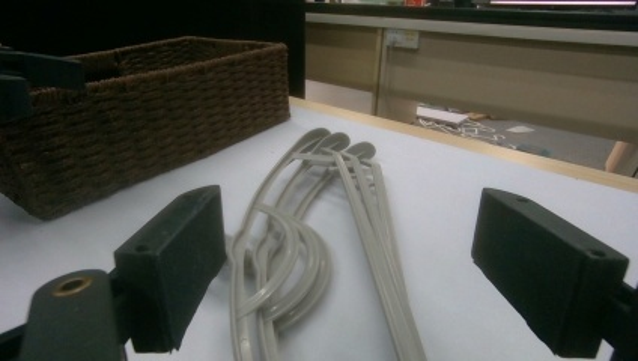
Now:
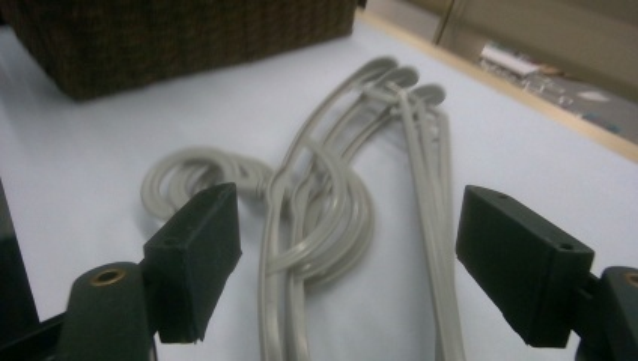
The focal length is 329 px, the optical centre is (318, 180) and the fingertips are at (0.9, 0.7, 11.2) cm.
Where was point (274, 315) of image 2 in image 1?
[248, 350]
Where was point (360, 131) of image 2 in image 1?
[307, 191]
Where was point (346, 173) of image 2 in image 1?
[298, 225]
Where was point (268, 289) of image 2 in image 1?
[240, 330]
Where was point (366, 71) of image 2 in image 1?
[303, 143]
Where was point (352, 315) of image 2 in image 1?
[323, 346]
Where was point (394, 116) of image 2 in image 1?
[334, 173]
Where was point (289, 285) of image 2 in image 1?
[259, 325]
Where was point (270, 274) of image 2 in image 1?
[240, 318]
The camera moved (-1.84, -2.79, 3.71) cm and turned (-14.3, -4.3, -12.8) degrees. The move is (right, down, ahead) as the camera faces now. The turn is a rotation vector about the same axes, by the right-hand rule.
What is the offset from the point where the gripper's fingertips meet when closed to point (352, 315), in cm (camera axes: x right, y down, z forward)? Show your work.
Match in image 1: (323, 346)
Lens distortion: small
Without the rotation = (323, 346) rotated by (14.3, 4.3, 12.8) degrees = (321, 253)
Parallax in y = 253 − 315 = -62 px
Pixels from centre = 253 − 180 = 73 px
Depth = (focal length × move down − pixels from centre × move ahead) / parallax = (329 × (-2.79) − 73 × 3.71) / (-62) = (-917.91 − 270.83) / (-62) = -1188.74 / (-62) = 19.2 cm
Right of the camera = (x − centre x) × depth / focal length = (352 − 318) × 19.2 / 329 = 2.0 cm
Down from the camera = (y − centre y) × depth / focal length = (315 − 180) × 19.2 / 329 = 7.9 cm
From the fingertips = (right, down, depth) − fingertips = (2.0, 7.9, 19.2) − (0.9, 0.7, 11.2) = (1.1, 7.2, 8.0) cm
Between the fingers? no
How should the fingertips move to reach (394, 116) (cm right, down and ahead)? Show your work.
Match in image 1: (334, 173)
Lens distortion: small
Without the rotation = (334, 173) rotated by (14.3, 4.3, 12.8) degrees = (370, 96)
Parallax in x = 370 − 394 = -24 px
Pixels from centre = 370 − 318 = 52 px
Depth = (focal length × move right − pixels from centre × move ahead) / parallax = (329 × (-1.84) − 52 × 3.71) / (-24) = (-605.36 − 192.92) / (-24) = -798.28 / (-24) = 33.3 cm
Right of the camera = (x − centre x) × depth / focal length = (394 − 318) × 33.3 / 329 = 7.7 cm
Down from the camera = (y − centre y) × depth / focal length = (116 − 180) × 33.3 / 329 = -6.5 cm
From the fingertips = (right, down, depth) − fingertips = (7.7, -6.5, 33.3) − (0.9, 0.7, 11.2) = (6.8, -7.2, 22.1) cm
Between the fingers? no
